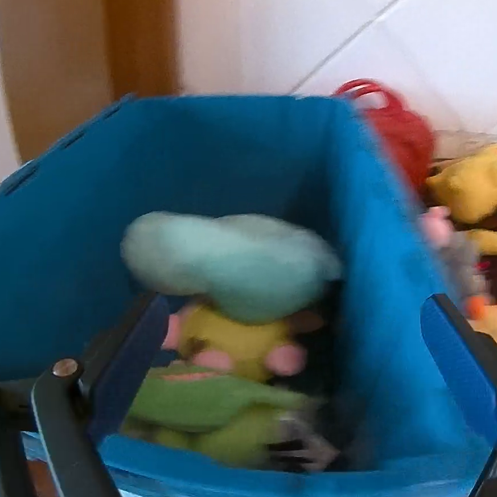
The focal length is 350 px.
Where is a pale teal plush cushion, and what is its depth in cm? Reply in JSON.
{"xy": [262, 267], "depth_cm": 33.7}
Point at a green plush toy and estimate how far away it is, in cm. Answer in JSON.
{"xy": [212, 413], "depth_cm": 24.1}
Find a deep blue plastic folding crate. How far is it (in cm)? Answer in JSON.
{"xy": [12, 292], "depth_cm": 26.6}
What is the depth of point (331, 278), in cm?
38.5
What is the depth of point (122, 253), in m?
0.51
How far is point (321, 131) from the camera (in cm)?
61.0
